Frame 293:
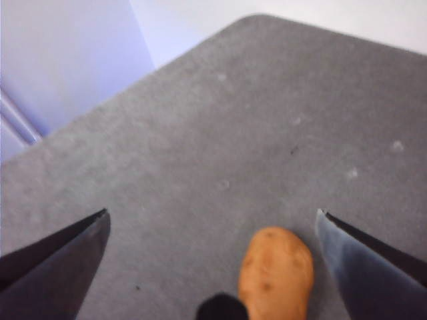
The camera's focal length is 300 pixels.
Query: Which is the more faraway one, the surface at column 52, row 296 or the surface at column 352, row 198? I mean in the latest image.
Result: The surface at column 352, row 198.
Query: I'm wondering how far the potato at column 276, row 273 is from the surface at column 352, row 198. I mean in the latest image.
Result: 0.14 m.
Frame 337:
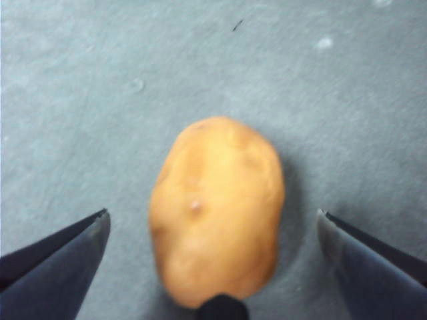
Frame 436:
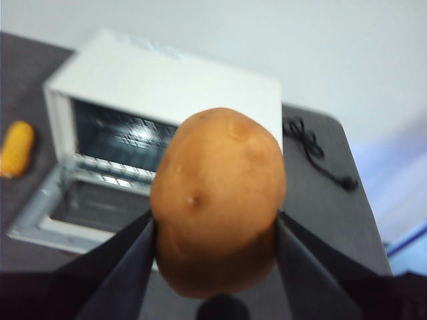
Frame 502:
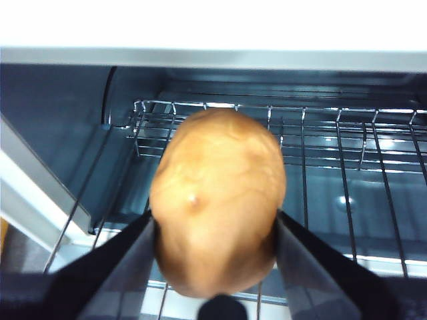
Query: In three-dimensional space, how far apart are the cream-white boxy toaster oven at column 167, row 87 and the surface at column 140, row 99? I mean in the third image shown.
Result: 0.06 m.
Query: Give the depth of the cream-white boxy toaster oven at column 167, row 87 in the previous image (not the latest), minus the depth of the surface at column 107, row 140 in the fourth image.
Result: 0.28 m.
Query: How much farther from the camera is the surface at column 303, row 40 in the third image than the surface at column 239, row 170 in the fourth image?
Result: 0.69 m.
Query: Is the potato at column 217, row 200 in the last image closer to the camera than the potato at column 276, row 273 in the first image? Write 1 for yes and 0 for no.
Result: 1
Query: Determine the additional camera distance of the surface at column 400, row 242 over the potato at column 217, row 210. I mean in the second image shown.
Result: 0.03 m.
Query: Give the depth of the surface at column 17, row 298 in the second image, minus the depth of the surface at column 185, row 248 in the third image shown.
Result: -0.03 m.
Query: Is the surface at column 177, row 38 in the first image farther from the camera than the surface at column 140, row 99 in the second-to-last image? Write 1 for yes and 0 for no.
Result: 1
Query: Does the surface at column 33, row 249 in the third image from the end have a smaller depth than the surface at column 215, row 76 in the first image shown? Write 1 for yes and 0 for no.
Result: 1
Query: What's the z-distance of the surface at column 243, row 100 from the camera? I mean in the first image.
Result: 0.48 m.
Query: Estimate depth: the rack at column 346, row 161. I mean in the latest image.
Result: 0.26 m.
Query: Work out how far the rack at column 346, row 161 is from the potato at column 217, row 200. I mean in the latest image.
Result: 0.19 m.
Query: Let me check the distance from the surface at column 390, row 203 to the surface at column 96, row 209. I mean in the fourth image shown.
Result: 0.21 m.
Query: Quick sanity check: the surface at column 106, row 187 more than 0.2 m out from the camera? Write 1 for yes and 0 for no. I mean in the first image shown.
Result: 1
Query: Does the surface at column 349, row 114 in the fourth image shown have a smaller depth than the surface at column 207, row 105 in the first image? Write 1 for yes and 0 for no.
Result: 1
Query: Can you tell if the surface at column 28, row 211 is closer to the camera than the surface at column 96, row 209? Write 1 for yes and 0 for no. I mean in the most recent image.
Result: 1
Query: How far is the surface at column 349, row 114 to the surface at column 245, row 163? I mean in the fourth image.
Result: 0.21 m.
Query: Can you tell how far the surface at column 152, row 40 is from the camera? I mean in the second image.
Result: 0.28 m.
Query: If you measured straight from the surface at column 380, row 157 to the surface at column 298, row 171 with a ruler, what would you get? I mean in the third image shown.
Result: 0.54 m.
